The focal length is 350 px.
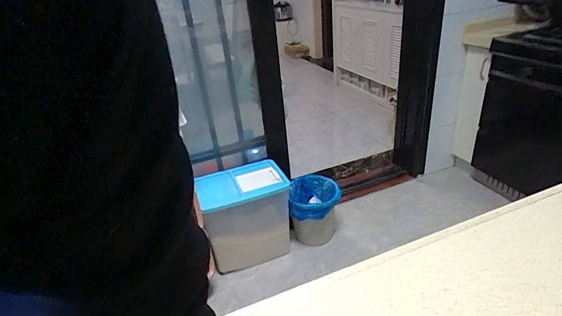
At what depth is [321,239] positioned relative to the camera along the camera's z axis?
167.8 cm

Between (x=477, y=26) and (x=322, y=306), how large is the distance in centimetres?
167.8

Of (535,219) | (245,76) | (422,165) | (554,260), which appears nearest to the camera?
(554,260)

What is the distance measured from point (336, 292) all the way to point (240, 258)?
3.782 ft

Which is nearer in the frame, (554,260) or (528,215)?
(554,260)

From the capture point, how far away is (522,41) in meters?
1.390

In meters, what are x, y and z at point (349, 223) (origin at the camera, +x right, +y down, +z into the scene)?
(0.349, 0.337, 1.815)

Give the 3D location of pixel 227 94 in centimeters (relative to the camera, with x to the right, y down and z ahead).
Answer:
(-25.6, -30.7, 169.9)

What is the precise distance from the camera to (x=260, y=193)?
4.991 feet

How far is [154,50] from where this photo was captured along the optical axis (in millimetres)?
193

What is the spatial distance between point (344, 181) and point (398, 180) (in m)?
0.325

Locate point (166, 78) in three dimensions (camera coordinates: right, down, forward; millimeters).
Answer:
(-65, -45, 202)

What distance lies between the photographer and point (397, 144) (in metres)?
2.488

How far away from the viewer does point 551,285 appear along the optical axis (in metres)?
0.467

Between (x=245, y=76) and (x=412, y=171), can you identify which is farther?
(x=412, y=171)

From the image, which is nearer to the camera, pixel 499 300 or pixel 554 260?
pixel 499 300

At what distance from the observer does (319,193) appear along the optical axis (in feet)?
5.712

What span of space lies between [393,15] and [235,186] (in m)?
1.605

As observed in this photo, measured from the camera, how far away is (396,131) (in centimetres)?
250.4

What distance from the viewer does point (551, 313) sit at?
431 millimetres

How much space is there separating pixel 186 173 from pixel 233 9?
6.674 ft

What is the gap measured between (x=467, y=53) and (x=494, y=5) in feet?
1.117

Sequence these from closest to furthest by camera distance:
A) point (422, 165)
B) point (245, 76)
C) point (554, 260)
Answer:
point (554, 260)
point (245, 76)
point (422, 165)
